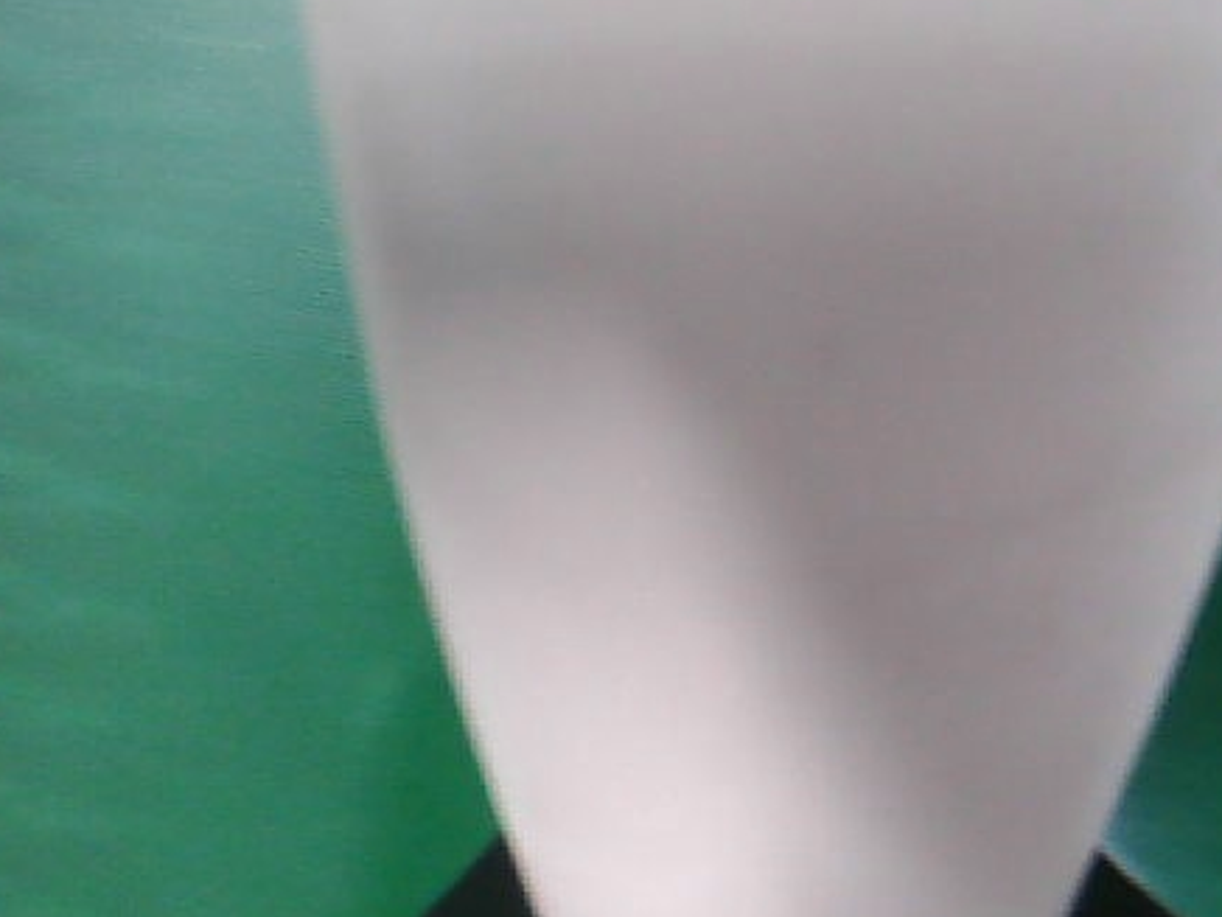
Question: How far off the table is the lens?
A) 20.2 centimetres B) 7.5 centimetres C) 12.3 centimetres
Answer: A)

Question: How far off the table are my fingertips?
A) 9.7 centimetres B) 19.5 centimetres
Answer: A)

